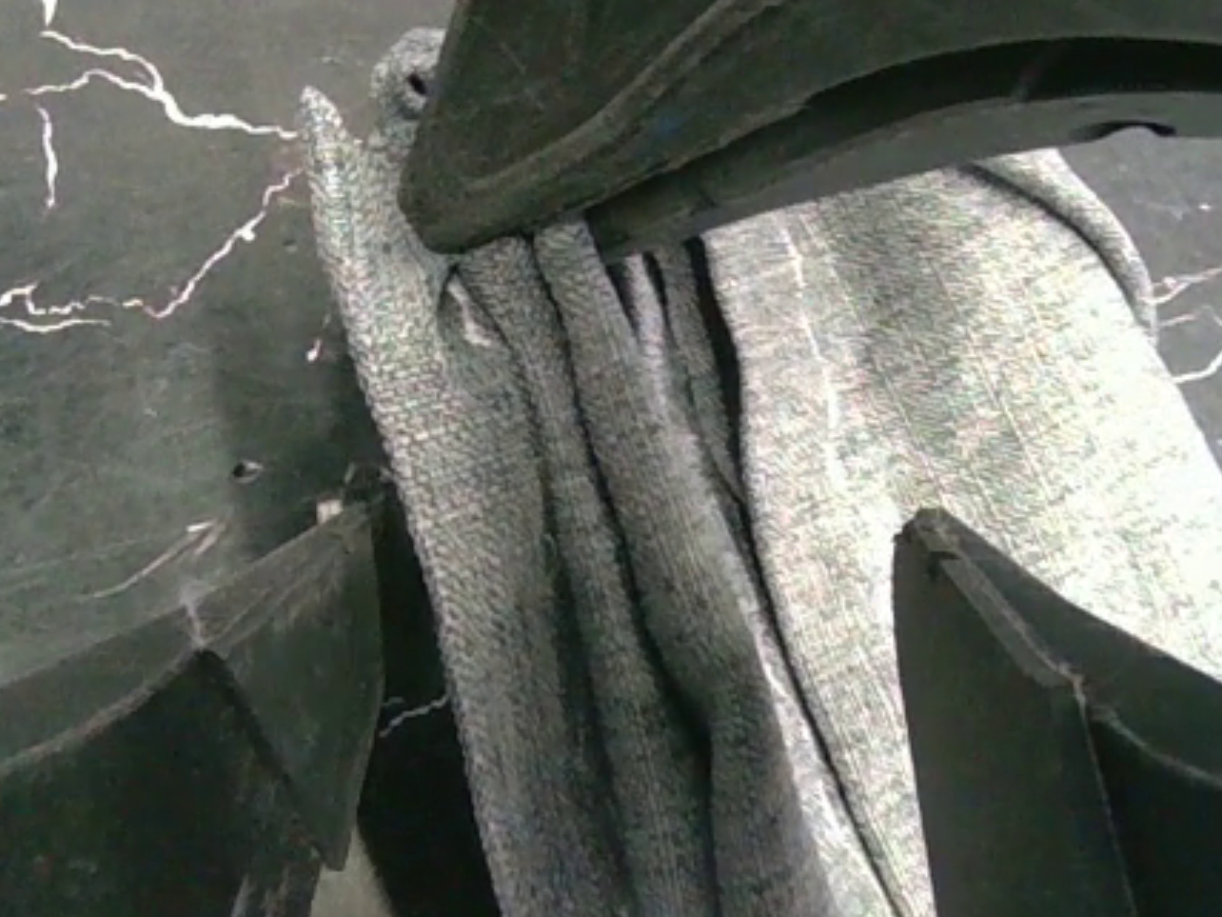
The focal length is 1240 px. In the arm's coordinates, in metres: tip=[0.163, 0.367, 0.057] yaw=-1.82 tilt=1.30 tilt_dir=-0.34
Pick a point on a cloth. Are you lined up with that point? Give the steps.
Cloth: pixel (712, 647)
Where the gripper would land if it went straight down: (636, 533)
Gap right in the image ≈ 0.008 m
Gap up in the image ≈ -0.014 m
Image right, in the arm's axes = (cos(yaw), sin(yaw)) = (cos(-1.82), sin(-1.82)) = (-0.247, -0.969)
Image up, in the arm's axes = (-sin(yaw), cos(yaw)) = (0.969, -0.247)
Move = gap right × image right + gap up × image up = 0.008 × (-0.247, -0.969) + (-0.014) × (0.969, -0.247) = (-0.016, -0.004) m
Target = tip + move = (0.163, 0.367) + (-0.016, -0.004) = (0.147, 0.363) m
Length of the move = √((-0.016)² + (-0.004)²) = 0.016 m
Lined up (within 0.02 m)? 0.016 < 0.02, so yes
